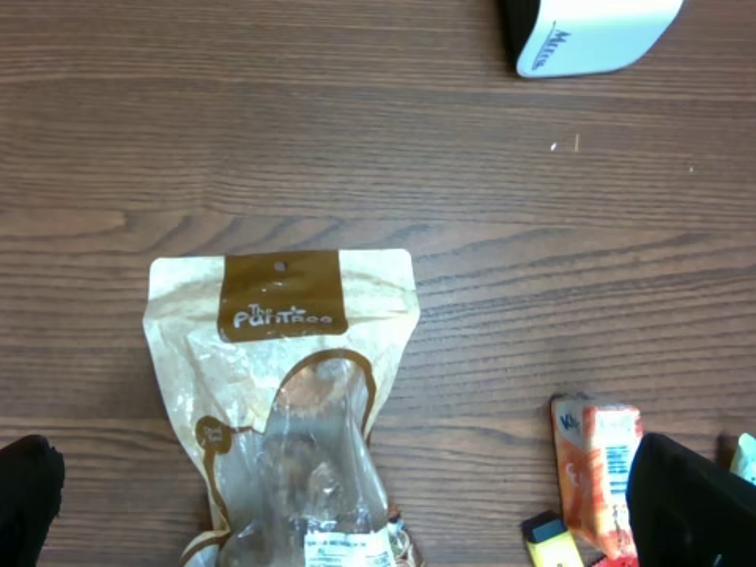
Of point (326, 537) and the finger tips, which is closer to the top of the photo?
The finger tips

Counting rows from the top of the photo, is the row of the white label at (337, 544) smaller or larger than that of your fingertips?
Larger

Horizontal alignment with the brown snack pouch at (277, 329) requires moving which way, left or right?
Left

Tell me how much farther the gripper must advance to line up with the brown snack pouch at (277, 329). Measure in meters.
Around 0.165m

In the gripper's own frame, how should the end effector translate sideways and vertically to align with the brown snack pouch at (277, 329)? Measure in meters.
0.028m to the left, then 0.070m down

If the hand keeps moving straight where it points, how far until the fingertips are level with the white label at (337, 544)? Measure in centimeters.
Around 10.6cm

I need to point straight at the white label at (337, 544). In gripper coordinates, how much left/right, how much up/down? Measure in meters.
0.004m to the right, then 0.163m down

